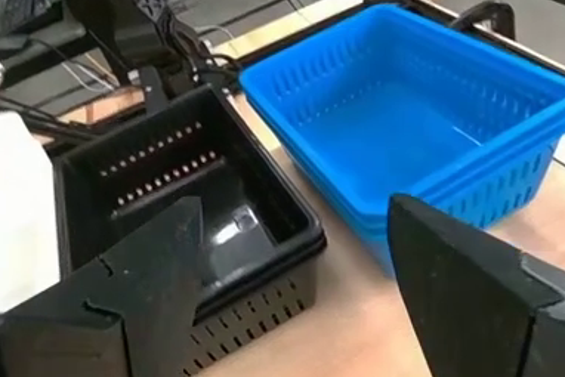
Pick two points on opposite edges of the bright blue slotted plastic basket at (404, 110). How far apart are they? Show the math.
Physical size ≈ 15.5 cm
Edge pixels: (355, 16), (507, 215)
Size in the image = √((507 - 355)² + (215 - 16)²) = 250 px
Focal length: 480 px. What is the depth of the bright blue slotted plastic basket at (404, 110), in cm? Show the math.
Depth = focal length · physical size / size in the image = 480 · 15.5 / 250 = 29.8 cm
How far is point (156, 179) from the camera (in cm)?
32.6
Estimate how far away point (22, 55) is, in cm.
103.4
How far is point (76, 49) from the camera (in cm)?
107.7
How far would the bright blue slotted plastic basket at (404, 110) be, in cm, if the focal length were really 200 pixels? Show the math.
Depth = focal length · physical size / size in the image = 200 · 15.5 / 250 = 12.4 cm
